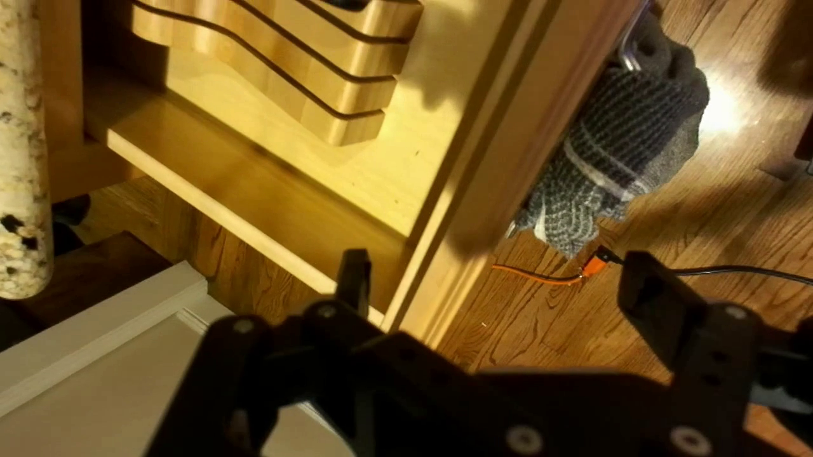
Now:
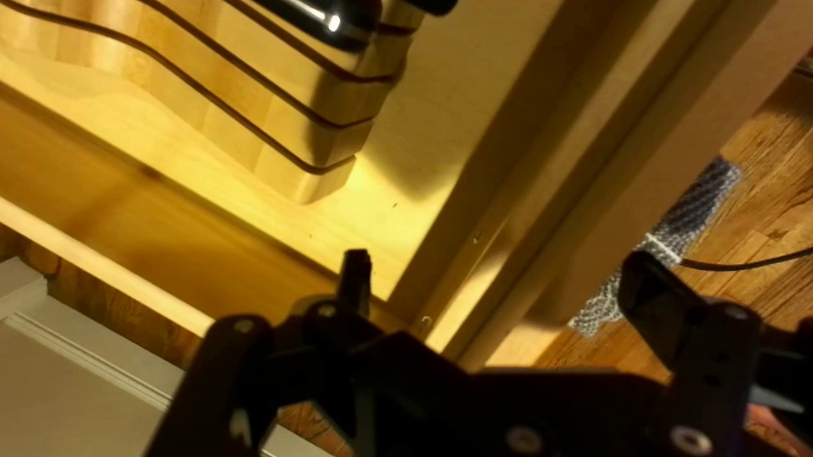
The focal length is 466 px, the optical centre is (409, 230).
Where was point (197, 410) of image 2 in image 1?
on the gripper
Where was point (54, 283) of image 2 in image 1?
[213, 285]
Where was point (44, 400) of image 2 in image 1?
hidden
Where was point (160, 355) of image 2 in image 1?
hidden
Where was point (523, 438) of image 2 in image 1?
on the gripper
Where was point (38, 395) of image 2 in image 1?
hidden
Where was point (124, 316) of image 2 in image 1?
[267, 316]
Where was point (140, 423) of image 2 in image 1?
hidden
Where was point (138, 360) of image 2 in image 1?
hidden
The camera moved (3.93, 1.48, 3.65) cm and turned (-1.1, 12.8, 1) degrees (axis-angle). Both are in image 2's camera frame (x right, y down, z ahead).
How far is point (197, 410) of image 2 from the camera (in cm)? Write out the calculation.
Same point in image 1: it moves with the camera, so can't triangulate
Depth: about 8.2 cm
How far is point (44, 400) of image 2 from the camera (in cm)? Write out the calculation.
Same point in image 1: hidden, so can't triangulate
Depth: about 127.8 cm
